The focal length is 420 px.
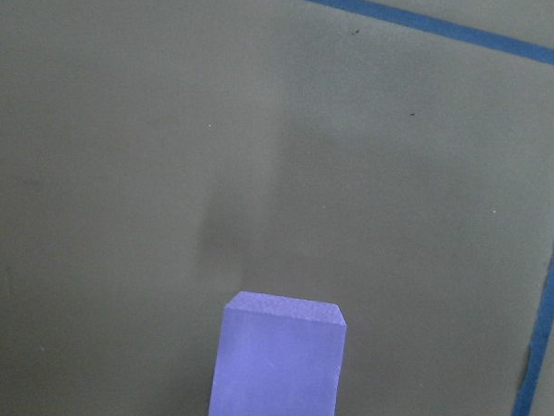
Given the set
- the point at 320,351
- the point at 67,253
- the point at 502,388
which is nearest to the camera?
the point at 320,351

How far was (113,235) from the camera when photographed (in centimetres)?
27.3

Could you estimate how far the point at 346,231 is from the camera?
265mm

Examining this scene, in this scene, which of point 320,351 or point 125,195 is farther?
point 125,195

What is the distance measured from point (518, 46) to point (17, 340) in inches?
14.57

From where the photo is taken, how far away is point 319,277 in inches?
10.38

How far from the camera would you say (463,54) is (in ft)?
0.88

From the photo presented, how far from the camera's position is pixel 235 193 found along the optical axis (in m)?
0.27

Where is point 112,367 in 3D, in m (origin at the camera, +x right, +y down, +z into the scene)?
(-0.103, 0.100, 0.266)

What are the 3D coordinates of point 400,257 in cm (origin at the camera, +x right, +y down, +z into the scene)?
(7.7, 3.1, 26.2)

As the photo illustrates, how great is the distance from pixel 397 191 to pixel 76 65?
22.7 cm

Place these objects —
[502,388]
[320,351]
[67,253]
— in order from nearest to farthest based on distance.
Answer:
[320,351]
[502,388]
[67,253]

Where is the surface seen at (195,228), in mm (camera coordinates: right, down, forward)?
(-52, 13, 271)

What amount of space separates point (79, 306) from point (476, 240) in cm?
25.3

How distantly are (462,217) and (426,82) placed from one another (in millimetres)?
89

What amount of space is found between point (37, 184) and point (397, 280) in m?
0.24

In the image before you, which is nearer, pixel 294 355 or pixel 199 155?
pixel 294 355

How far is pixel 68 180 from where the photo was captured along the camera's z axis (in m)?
0.28

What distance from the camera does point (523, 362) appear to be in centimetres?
25.3

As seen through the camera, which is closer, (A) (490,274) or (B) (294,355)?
(B) (294,355)

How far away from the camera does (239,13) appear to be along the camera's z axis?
0.919ft

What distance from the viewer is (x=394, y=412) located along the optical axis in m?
0.26

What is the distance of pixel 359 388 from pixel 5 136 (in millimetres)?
281
